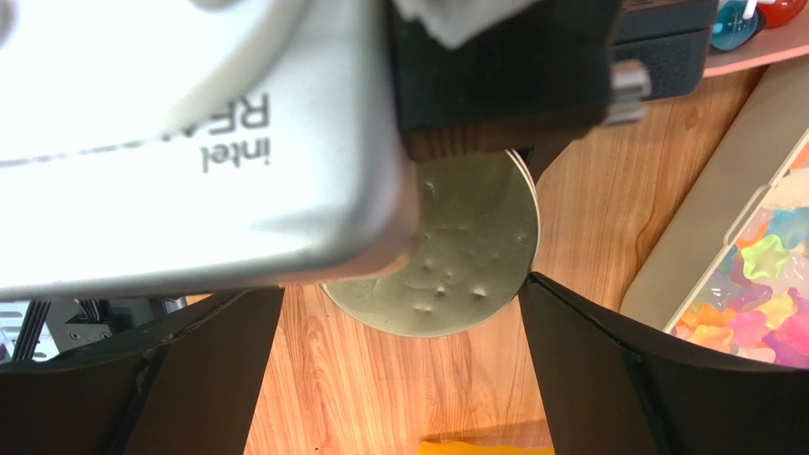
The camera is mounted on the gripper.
From the wrist camera view, how far is the dented round gold lid at 459,280 from the fingertips?
23 mm

whats the distance to the pink tray at 779,45 from the gripper fingers
155 mm

